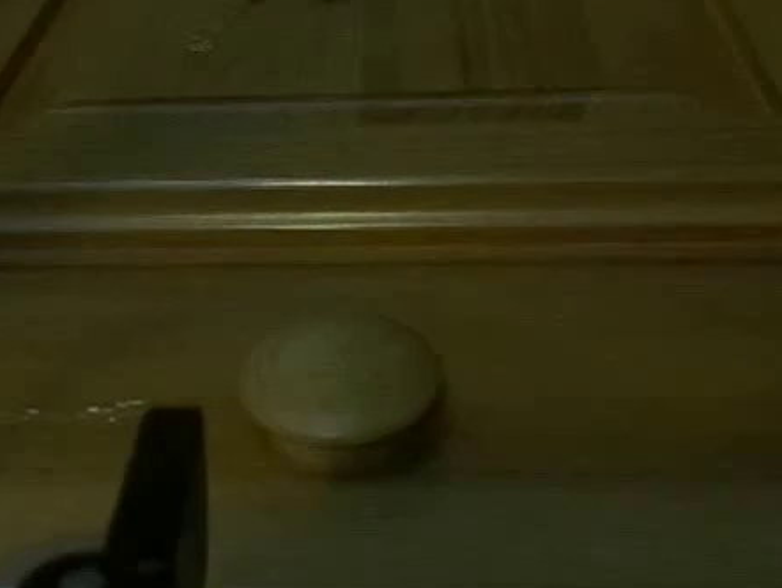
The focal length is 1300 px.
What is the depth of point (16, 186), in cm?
39.2
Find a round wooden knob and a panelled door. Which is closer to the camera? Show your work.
Round wooden knob: pixel (342, 383), depth ≈ 28.8 cm
Panelled door: pixel (397, 4), depth ≈ 53.0 cm
Depths: 28.8 < 53.0
Answer: round wooden knob
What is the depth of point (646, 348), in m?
0.325
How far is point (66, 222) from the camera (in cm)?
38.3
